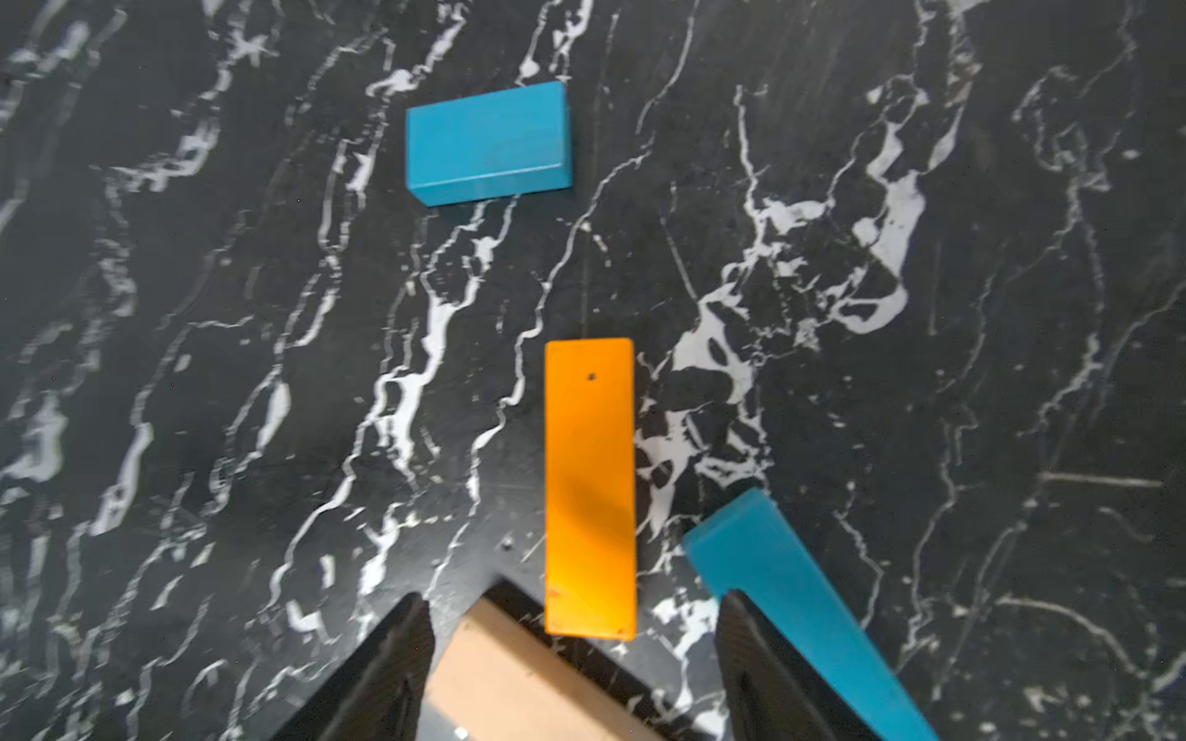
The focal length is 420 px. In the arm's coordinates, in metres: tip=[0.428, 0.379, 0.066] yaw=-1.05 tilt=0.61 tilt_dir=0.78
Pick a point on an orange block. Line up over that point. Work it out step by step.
Orange block: at (590, 608)
Where the gripper would land: (598, 564)
Offset right in the image ≈ -0.003 m
Offset up in the image ≈ -0.012 m
Image right, in the arm's axes = (cos(yaw), sin(yaw)) = (cos(-1.05), sin(-1.05)) = (0.498, -0.867)
Image up, in the arm's axes = (-sin(yaw), cos(yaw)) = (0.867, 0.498)
Move = offset right × image right + offset up × image up = -0.003 × (0.498, -0.867) + (-0.012) × (0.867, 0.498) = (-0.012, -0.003) m
Goal = tip + move = (0.428, 0.379) + (-0.012, -0.003) = (0.416, 0.376) m
Length of the move = √((-0.012)² + (-0.003)²) = 0.012 m
Lined up before moving (within 0.02 m)? 0.012 < 0.02, so yes
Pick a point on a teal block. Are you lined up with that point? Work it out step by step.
Teal block: at (488, 145)
Where the gripper would land: (598, 564)
Offset right in the image ≈ -0.039 m
Offset up in the image ≈ 0.132 m
Image right, in the arm's axes = (cos(yaw), sin(yaw)) = (cos(-1.05), sin(-1.05)) = (0.498, -0.867)
Image up, in the arm's axes = (-sin(yaw), cos(yaw)) = (0.867, 0.498)
Move = offset right × image right + offset up × image up = -0.039 × (0.498, -0.867) + 0.132 × (0.867, 0.498) = (0.095, 0.100) m
Goal = tip + move = (0.428, 0.379) + (0.095, 0.100) = (0.523, 0.479) m
Length of the move = √(0.095² + 0.100²) = 0.138 m
Lined up (within 0.02 m)? 0.138 ≥ 0.02, so no
